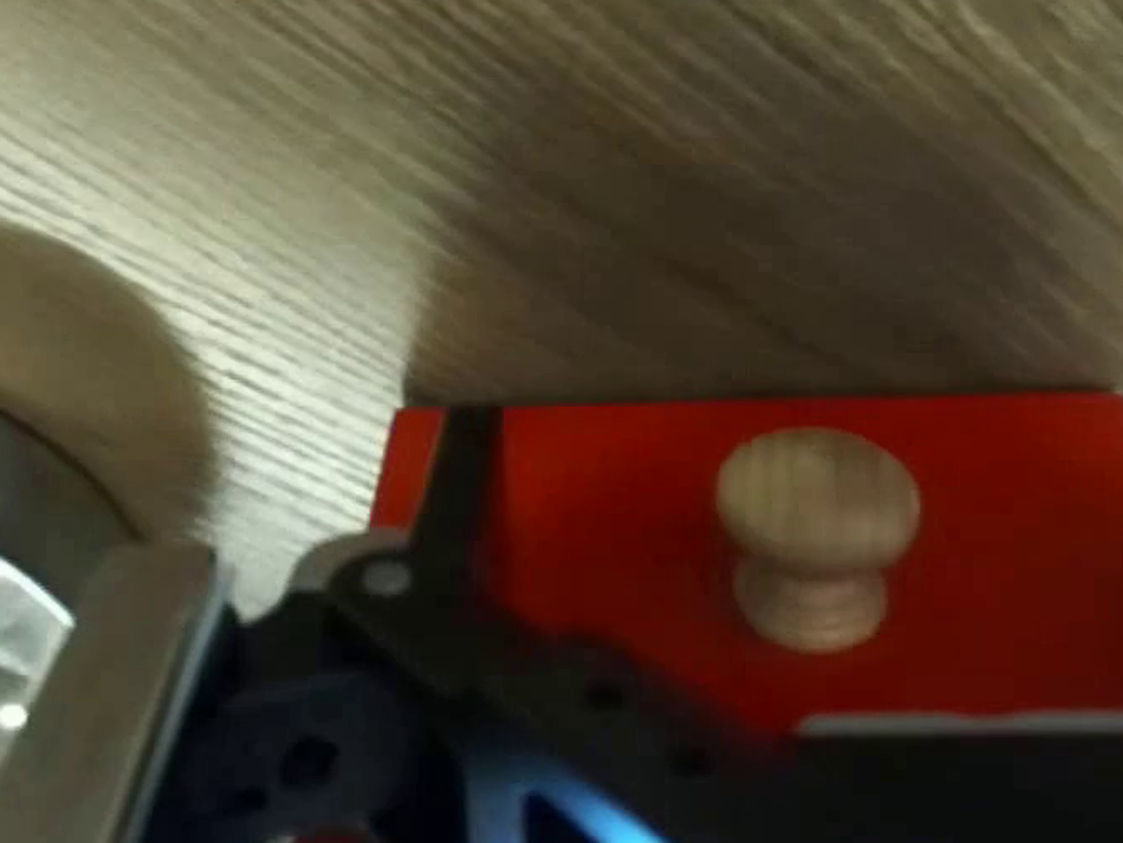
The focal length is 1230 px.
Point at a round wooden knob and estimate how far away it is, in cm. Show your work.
Location: (816, 506)
Endpoints: (818, 427), (818, 654)
Span in pixels = 654 - 427 = 227 px
Actual span ~ 2.9 cm
Distance = focal length * actual span / span in pixels = 1230 * 2.9 / 227 = 15.7 cm
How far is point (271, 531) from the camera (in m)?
0.218
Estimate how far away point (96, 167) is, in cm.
17.9
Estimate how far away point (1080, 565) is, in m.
0.159
